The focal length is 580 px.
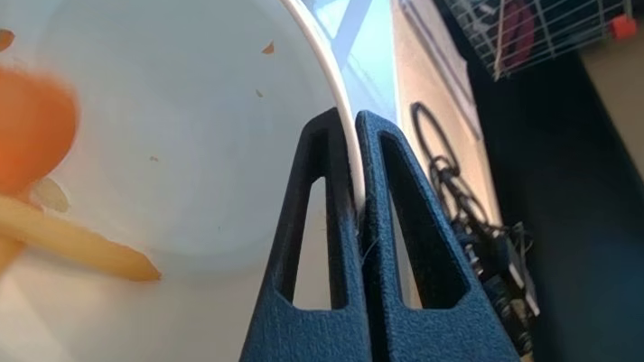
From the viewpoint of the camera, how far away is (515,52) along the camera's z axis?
1.015m

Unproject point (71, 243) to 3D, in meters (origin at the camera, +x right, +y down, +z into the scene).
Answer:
(-0.068, 0.017, 0.157)

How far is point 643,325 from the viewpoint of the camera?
31.12 inches

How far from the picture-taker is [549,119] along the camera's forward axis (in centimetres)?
106.6

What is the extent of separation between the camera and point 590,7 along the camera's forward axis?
3.084 feet

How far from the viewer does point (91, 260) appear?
0.161 m

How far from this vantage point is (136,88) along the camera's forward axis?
15.1cm

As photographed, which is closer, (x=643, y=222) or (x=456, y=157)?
(x=456, y=157)

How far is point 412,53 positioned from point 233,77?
0.591 m

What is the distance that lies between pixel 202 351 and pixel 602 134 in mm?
980

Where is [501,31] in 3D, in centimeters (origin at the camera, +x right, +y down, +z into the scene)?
(30.3, -25.5, 97.5)

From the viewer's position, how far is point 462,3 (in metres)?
0.946

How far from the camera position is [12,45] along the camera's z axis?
0.143m

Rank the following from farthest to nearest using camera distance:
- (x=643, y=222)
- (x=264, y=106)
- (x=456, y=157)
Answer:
(x=643, y=222) → (x=456, y=157) → (x=264, y=106)

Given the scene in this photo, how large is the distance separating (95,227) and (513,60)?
0.984 m

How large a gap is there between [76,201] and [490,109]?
1.057 metres

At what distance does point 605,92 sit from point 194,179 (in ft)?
3.345

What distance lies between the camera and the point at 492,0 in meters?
0.941

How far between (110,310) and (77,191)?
0.035 metres

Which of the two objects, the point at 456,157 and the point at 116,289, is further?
the point at 456,157

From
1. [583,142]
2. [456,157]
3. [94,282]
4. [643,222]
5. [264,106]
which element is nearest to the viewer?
[264,106]

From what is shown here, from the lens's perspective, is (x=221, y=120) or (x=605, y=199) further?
(x=605, y=199)

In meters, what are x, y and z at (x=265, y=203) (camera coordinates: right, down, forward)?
(-0.015, 0.006, 0.156)
